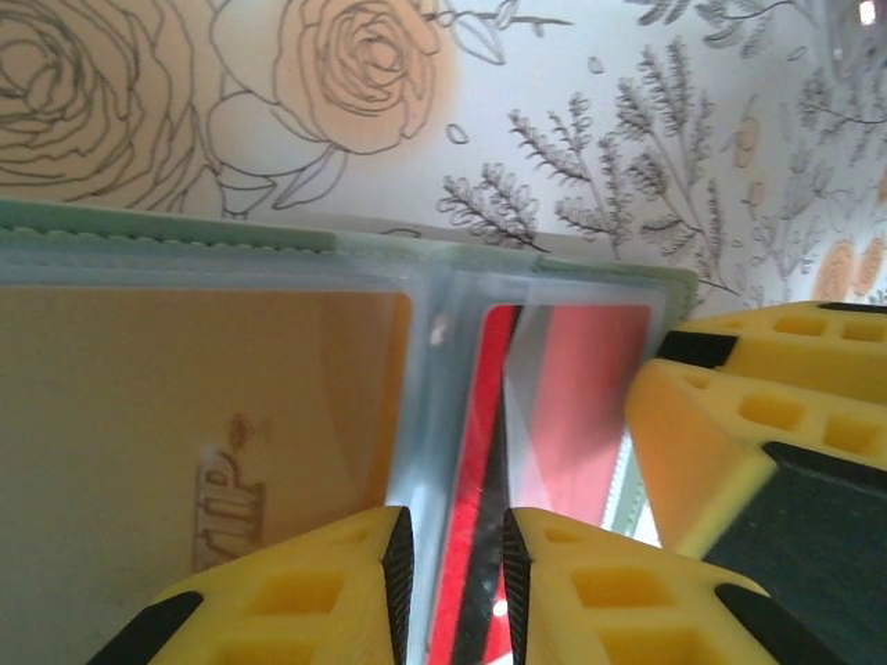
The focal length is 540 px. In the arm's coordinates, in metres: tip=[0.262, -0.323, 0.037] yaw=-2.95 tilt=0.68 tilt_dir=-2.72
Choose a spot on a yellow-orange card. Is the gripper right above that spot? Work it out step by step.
Yellow-orange card: pixel (168, 417)
Spot straight below the gripper: (436, 513)
Error right in the image ≈ -0.041 m
Error up in the image ≈ 0.032 m
Image right, in the arm's axes = (cos(yaw), sin(yaw)) = (cos(-2.95), sin(-2.95)) = (-0.982, -0.190)
Image up, in the arm's axes = (-sin(yaw), cos(yaw)) = (0.190, -0.982)
Move = error right · image right + error up · image up = -0.041 · (-0.982, -0.190) + 0.032 · (0.190, -0.982) = (0.046, -0.024) m
New position = tip + move = (0.262, -0.323) + (0.046, -0.024) = (0.308, -0.347) m
Distance to move = √(0.046² + (-0.024)²) = 0.052 m
Lined up (within 0.02 m)? 0.052 ≥ 0.02, so no
